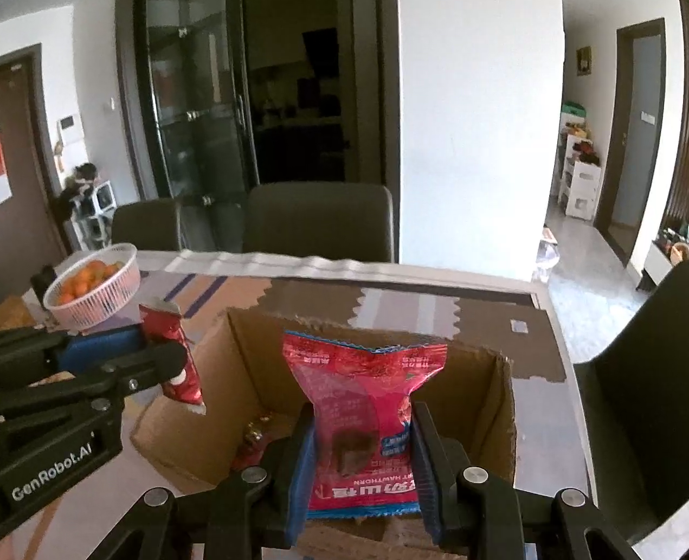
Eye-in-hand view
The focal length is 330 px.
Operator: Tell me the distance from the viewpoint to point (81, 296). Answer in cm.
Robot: 49.9 centimeters
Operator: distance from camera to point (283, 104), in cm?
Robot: 306.3 centimeters
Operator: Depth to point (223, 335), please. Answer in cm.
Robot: 27.6 centimeters
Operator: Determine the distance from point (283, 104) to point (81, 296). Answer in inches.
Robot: 124.1 inches
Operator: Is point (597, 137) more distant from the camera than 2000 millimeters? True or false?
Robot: True
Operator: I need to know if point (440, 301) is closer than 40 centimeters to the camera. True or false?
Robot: False
